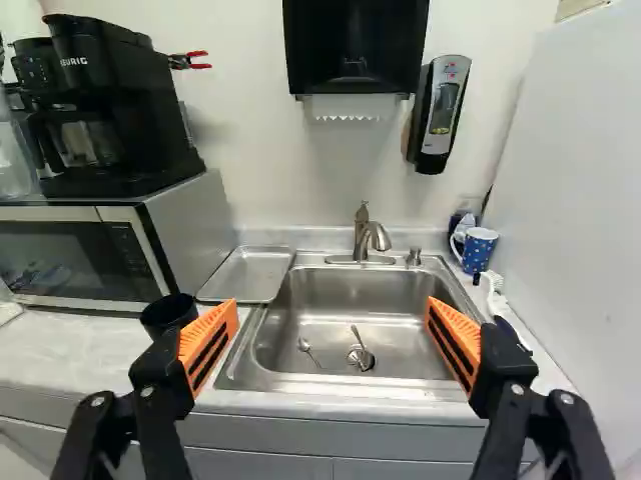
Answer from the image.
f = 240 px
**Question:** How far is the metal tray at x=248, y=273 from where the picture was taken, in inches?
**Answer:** 32.1 in.

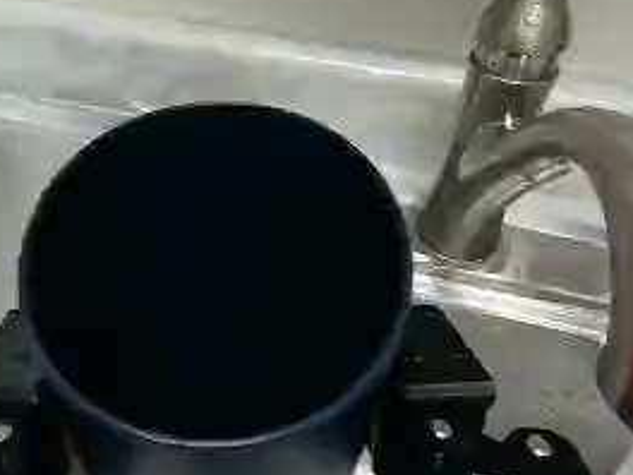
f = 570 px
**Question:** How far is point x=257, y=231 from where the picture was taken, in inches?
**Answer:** 6.6 in.

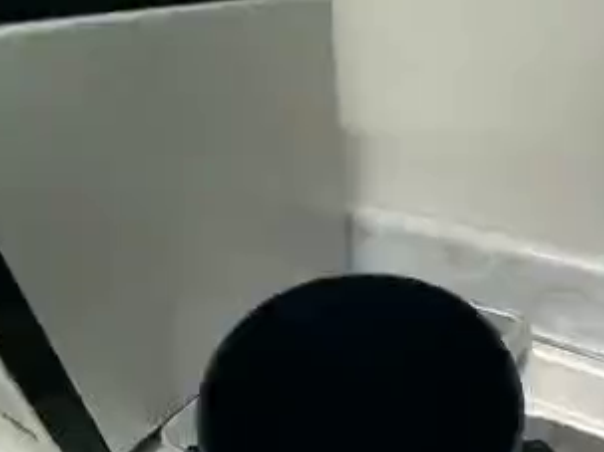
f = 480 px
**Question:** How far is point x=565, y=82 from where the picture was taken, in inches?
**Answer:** 17.5 in.

